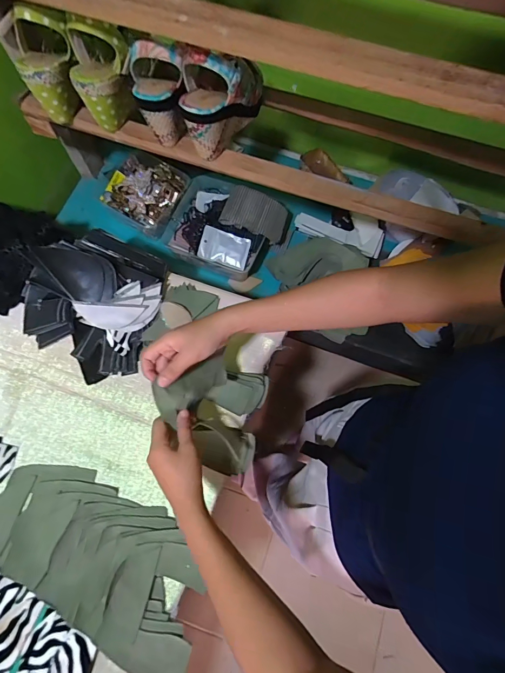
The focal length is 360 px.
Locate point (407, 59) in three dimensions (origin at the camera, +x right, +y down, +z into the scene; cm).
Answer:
(16.0, -28.5, 36.7)

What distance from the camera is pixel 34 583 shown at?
1.589ft

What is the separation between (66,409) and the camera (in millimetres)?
569

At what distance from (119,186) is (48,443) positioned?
0.539 metres

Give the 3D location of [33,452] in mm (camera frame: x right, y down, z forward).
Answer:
(-336, 179, 546)

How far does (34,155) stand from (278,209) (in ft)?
1.743

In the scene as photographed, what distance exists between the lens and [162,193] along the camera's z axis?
0.768 m

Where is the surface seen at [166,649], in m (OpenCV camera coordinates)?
(-0.113, 0.412, 0.468)

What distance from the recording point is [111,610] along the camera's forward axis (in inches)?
18.48

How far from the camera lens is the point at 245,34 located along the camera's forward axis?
0.387m

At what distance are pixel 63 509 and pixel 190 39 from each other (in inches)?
24.95

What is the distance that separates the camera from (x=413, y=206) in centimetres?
54.3

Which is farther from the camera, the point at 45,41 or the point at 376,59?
the point at 45,41

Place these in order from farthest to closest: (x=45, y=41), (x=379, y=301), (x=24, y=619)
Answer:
(x=45, y=41), (x=24, y=619), (x=379, y=301)

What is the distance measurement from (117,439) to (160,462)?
0.173m

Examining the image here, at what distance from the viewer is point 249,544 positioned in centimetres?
113.4

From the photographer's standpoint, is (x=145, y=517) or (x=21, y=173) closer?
(x=145, y=517)

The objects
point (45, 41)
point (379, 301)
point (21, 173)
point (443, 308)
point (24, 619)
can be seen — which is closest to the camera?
point (443, 308)

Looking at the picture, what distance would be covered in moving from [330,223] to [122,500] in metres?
0.670

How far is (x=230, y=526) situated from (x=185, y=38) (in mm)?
1220

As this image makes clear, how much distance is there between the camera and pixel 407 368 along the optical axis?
0.744 meters

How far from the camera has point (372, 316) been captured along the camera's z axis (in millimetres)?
417

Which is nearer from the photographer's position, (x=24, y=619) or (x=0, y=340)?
(x=24, y=619)
